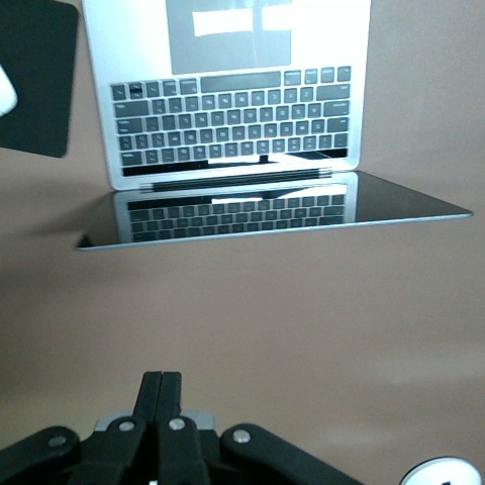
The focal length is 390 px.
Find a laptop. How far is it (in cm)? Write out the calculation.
Location: (229, 100)
Endpoints: (101, 124), (362, 124)
Apparent span = 362 - 101 = 261 px
Real span: about 30.4 cm
Depth = focal length * real span / apparent span = 390 * 30.4 / 261 = 45.4 cm
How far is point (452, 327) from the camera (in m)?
0.571
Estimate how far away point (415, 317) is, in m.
0.562
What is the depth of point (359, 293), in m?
0.544
